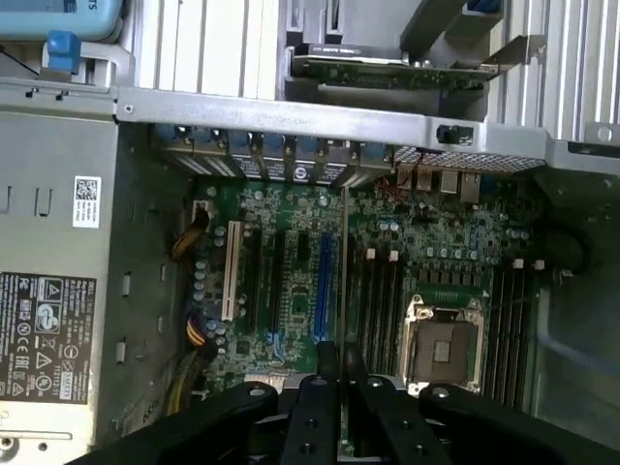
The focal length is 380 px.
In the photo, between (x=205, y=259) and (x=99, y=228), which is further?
(x=205, y=259)

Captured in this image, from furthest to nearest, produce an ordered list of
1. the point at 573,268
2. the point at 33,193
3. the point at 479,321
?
the point at 479,321
the point at 573,268
the point at 33,193

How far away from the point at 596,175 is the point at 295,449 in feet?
0.87

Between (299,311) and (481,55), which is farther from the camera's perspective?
(481,55)

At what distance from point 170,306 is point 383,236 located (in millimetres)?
193

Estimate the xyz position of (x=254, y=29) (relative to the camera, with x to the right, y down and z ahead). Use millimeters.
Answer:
(-52, -198, 361)

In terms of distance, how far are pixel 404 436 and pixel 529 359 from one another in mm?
346

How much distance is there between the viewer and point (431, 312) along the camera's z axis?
352 mm

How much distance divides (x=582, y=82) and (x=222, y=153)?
0.38 meters

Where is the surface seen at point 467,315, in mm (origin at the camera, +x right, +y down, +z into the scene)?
(146, 73, 351)

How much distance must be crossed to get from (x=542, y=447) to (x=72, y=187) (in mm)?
213

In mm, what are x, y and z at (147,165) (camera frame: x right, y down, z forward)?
(-100, -44, 235)

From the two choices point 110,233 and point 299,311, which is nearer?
point 110,233

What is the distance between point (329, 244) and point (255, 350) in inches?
4.60

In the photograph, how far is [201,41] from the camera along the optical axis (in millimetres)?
357

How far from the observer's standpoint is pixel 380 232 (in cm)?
35.1

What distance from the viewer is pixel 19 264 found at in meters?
0.19

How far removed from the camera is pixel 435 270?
35.2 centimetres

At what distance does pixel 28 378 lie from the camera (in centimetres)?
18.9

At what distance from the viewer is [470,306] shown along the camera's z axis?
356mm

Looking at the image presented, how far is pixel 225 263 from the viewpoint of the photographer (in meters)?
0.34

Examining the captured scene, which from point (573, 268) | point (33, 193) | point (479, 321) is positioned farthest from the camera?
point (479, 321)

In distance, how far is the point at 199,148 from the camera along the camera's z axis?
23.2 centimetres
